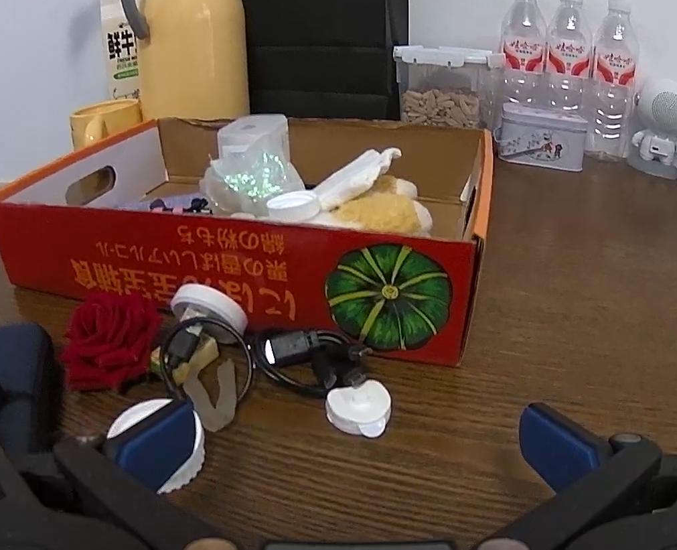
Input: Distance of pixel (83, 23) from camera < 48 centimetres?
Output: No
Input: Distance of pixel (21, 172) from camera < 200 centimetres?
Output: Yes
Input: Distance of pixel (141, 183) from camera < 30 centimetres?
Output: No
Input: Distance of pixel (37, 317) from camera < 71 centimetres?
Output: Yes
